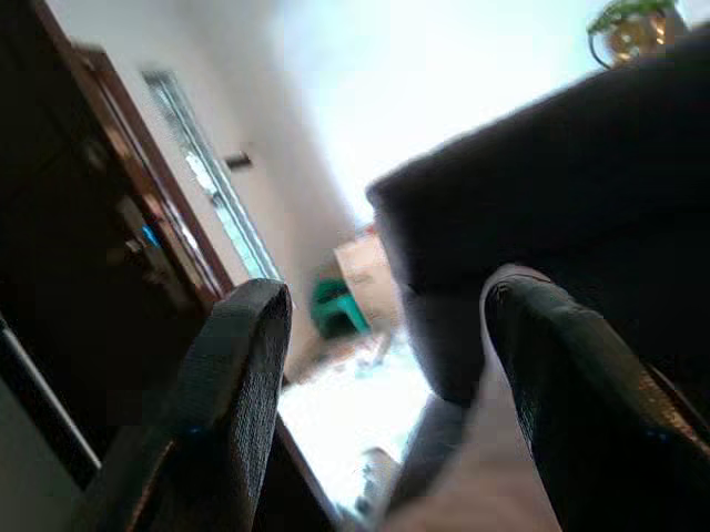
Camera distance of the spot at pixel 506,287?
Depth: 10 centimetres.
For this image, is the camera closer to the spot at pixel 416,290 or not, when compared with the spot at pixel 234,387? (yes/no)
no
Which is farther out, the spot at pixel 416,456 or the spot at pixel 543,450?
The spot at pixel 416,456.
